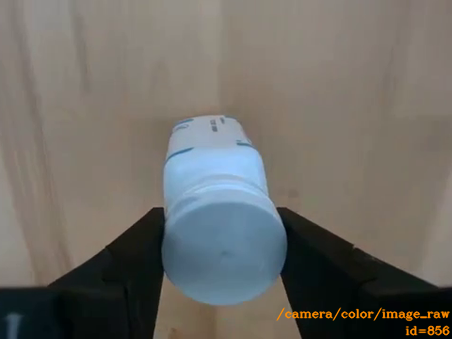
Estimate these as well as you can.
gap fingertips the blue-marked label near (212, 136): 4 cm.
